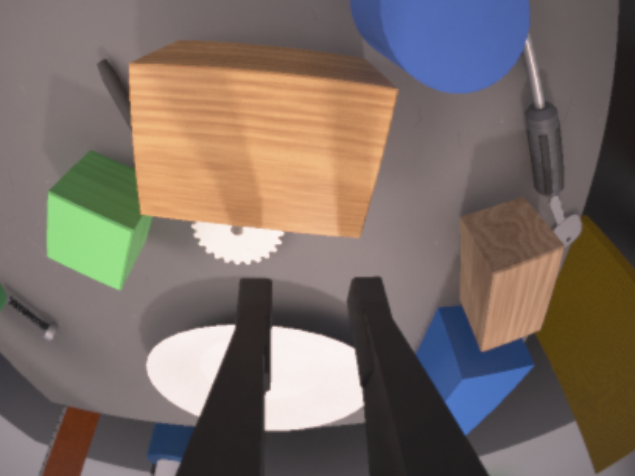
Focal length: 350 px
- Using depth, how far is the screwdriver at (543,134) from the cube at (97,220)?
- The Euclidean distance from the screwdriver at (543,134) to the cube at (97,220) measures 18.4 cm.
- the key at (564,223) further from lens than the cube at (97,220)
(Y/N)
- Y
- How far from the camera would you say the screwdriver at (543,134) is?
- The depth at the screwdriver at (543,134) is 12.7 cm.
